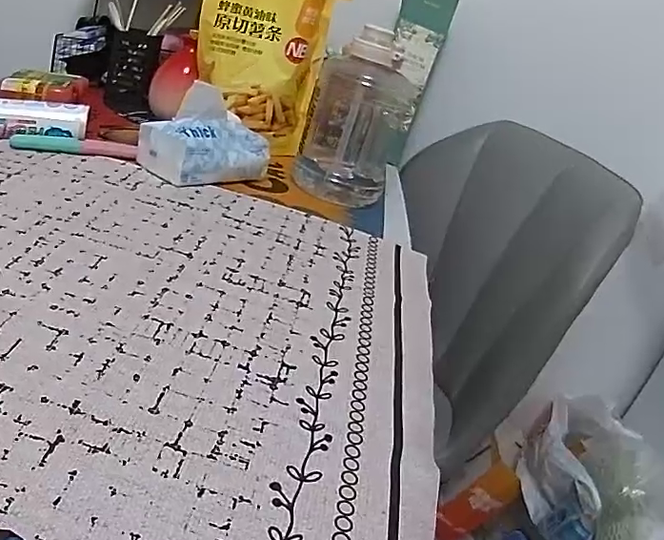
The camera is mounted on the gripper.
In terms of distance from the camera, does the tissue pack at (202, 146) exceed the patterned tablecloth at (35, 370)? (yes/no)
yes
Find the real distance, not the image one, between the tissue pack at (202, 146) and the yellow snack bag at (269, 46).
24.0 cm
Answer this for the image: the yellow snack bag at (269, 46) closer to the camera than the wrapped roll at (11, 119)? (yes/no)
no
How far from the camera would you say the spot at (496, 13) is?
100.0 cm
